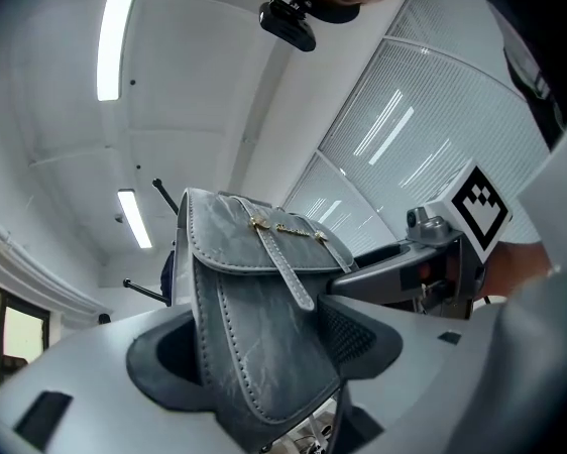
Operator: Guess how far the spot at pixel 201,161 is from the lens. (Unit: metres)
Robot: It's about 1.888 m away.
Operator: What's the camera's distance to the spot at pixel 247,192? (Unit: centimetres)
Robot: Maybe 242.9 cm.
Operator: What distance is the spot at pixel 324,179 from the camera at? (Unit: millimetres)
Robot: Somewhere near 1229 mm.
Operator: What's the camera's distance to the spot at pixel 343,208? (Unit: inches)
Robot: Roughly 44.0 in.
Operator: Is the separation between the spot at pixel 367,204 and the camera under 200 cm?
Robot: yes
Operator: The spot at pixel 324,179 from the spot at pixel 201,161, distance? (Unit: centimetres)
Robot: My estimate is 173.0 cm.
